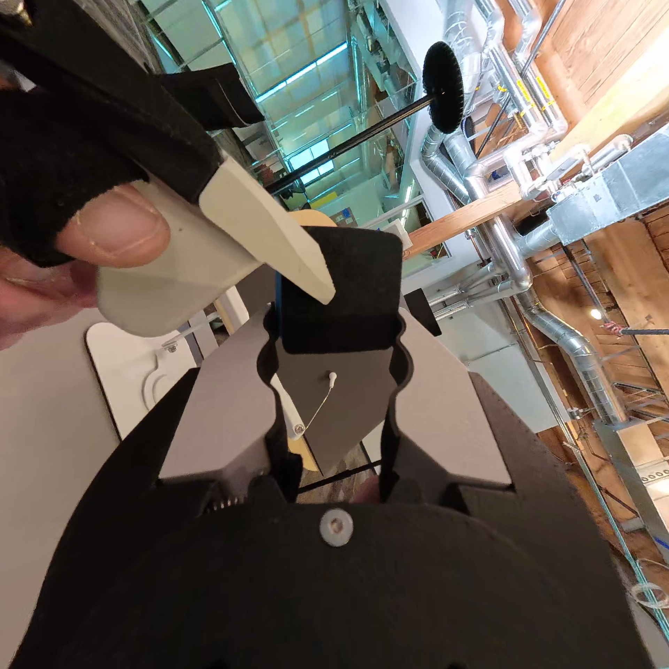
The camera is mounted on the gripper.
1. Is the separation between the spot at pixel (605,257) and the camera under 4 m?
yes
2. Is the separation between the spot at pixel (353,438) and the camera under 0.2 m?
no
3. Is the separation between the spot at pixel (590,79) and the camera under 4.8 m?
yes
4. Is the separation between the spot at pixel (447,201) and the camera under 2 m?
no
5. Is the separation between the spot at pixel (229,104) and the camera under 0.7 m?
no
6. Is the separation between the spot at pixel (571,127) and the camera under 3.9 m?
yes
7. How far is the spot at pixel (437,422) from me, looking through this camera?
The depth is 0.07 m.
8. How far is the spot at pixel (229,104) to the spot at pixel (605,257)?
Roughly 3.10 m.
